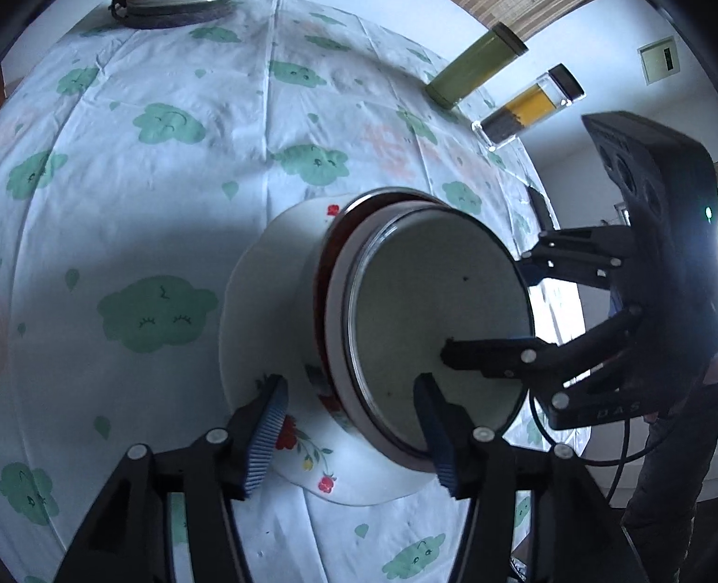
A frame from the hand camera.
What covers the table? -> The table is covered with a pale cloth printed with smiling green clouds and drops.
So how far away from us is the cloud-print tablecloth at (162,185) in this picture? Reply in plain English. -> The cloud-print tablecloth at (162,185) is at a depth of 14.3 centimetres.
Range to the flowered plate at (311,461)? Reply in plain English. -> The flowered plate at (311,461) has a depth from the camera of 11.4 centimetres.
Would you say the top bowl at (432,311) lies more than 10 centimetres from where the camera is? (yes/no) -> yes
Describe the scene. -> Black gripper fingers reach in from the bottom, and another black gripper holds the rim of a round bowl from the right. The bowl is nested with others over a floral dish on a patterned table covering. Two dark-lidded containers stand near the far edge, one greenish and one with yellow and dark contents.
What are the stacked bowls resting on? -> A white plate
At what distance from the camera does the surface at (532,245) appear? Reply in plain English. -> The scene depth at the surface at (532,245) is 39.5 centimetres.
